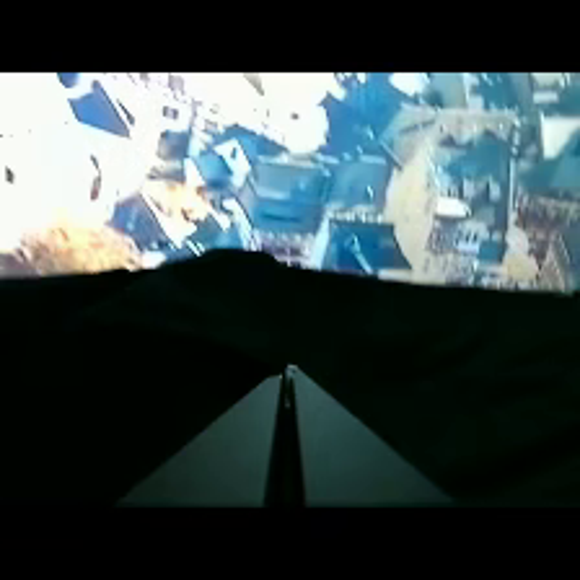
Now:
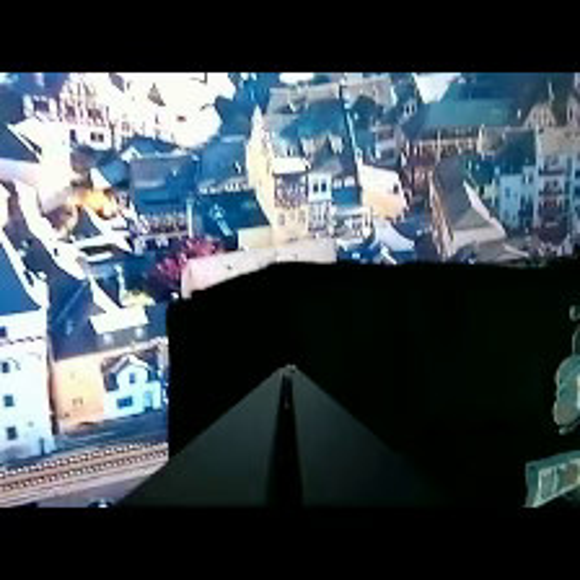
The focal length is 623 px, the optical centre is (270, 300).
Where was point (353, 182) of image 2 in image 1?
[500, 237]
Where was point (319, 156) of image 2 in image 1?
[476, 202]
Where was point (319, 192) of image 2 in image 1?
[469, 243]
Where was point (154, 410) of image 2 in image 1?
hidden
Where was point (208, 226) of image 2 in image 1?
[343, 259]
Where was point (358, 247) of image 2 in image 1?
hidden
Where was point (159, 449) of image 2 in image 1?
hidden
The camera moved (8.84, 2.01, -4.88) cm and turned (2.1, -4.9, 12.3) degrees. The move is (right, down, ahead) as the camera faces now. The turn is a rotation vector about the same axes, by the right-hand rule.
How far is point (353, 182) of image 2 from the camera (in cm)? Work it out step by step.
Same point in image 1: (500, 237)
Lens distortion: small
With the camera's turn undone = (500, 237) rotated by (-2.1, 4.9, -12.3) degrees = (544, 203)
Disparity in x = 544 - 353 = 191 px
Pixels from centre = 544 - 270 = 274 px
Depth = (focal length · move right - pixels from centre · move ahead) / disparity = (623 · 8.84 - 274 · (-4.88)) / 191 = (5507.32 - (-1337.12)) / 191 = 6844.44 / 191 = 35.8 cm
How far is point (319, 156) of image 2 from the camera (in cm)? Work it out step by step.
Same point in image 1: (476, 202)
Lens distortion: small
With the camera's turn undone = (476, 202) rotated by (-2.1, 4.9, -12.3) degrees = (511, 174)
Disparity in x = 511 - 319 = 192 px
Pixels from centre = 511 - 270 = 241 px
Depth = (focal length · move right - pixels from centre · move ahead) / disparity = (623 · 8.84 - 241 · (-4.88)) / 192 = (5507.32 - (-1176.08)) / 192 = 6683.4 / 192 = 34.8 cm
